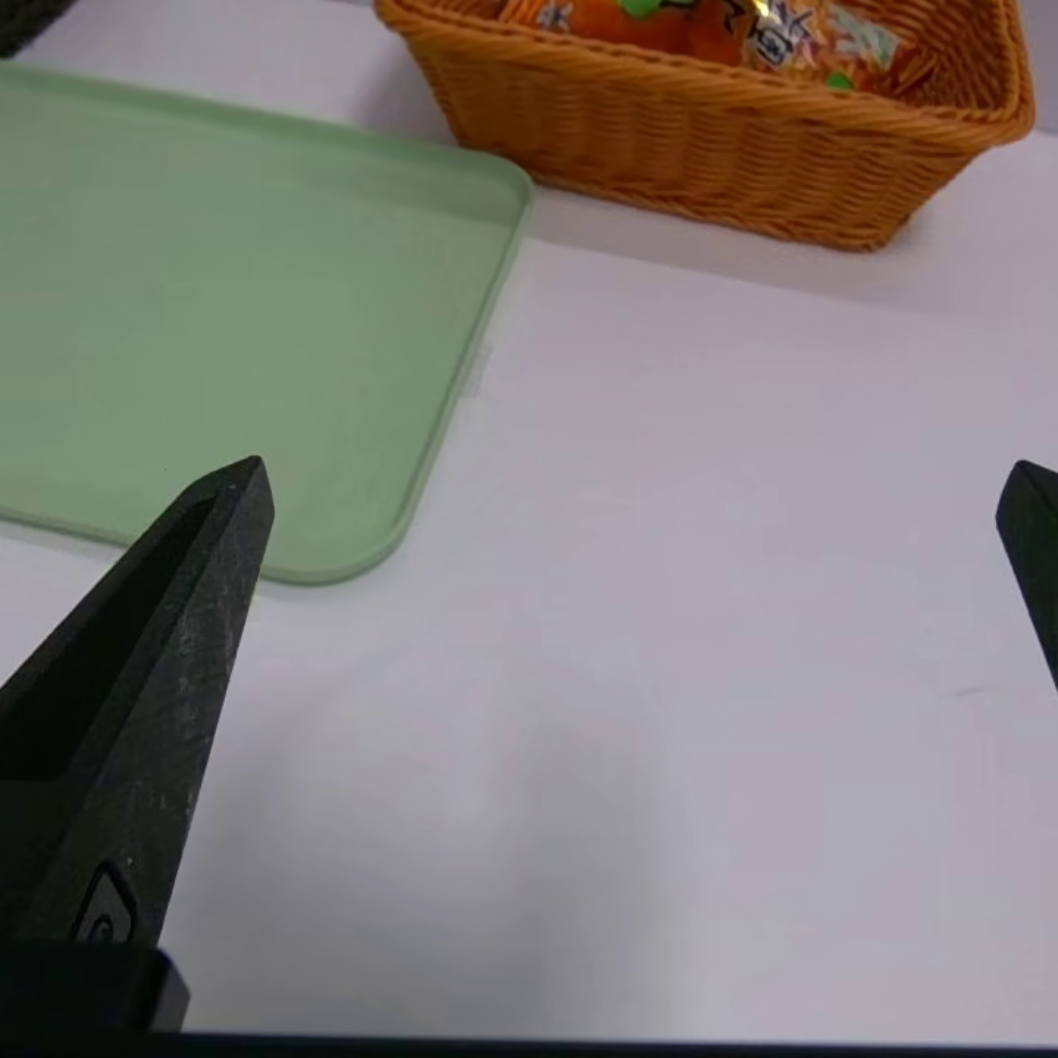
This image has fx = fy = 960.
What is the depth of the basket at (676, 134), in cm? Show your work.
Real size ≈ 25.8 cm
Edges: (450, 124), (1032, 124)
Apparent size = 1032 − 450 = 582 px
Distance from the camera = focal length × real size / apparent size = 960 × 25.8 / 582 = 42.6 cm
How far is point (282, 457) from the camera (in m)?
0.35
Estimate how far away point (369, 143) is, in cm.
47.5
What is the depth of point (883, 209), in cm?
43.7
